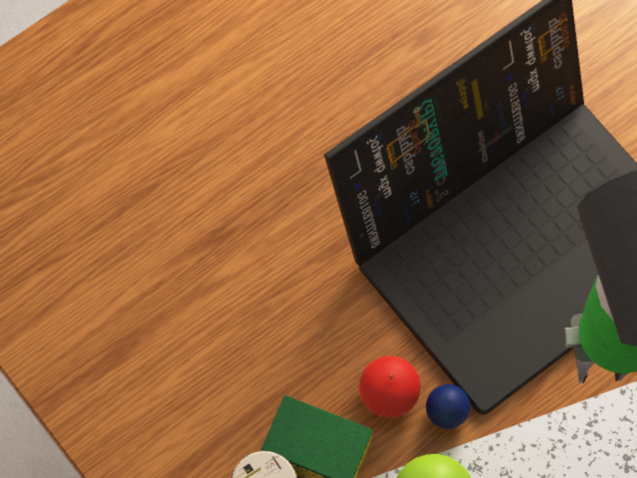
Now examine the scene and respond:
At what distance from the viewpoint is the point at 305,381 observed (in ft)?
6.878

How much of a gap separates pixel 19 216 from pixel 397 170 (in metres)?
0.408

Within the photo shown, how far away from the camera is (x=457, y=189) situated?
2.151 m

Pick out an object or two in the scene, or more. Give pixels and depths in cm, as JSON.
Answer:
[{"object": "sponge", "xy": [317, 440], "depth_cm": 203.2}, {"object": "ball", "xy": [448, 406], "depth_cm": 204.2}]

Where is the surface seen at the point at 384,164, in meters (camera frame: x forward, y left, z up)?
(2.043, -0.066, 0.074)

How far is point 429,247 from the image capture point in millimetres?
2137

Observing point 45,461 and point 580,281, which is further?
point 45,461

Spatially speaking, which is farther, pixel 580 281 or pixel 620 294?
pixel 580 281

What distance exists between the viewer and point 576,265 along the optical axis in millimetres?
2132

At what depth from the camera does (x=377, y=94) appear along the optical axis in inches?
87.16

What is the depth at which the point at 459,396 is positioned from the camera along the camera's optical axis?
204.8cm

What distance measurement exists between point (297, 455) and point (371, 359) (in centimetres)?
14.2

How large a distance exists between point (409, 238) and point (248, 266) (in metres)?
0.171

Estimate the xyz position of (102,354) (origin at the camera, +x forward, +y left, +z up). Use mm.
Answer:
(2105, 222, -118)

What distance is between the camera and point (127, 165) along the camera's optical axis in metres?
2.181

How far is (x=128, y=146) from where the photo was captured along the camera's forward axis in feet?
7.182

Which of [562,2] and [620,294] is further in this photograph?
[562,2]

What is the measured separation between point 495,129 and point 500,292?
168 millimetres
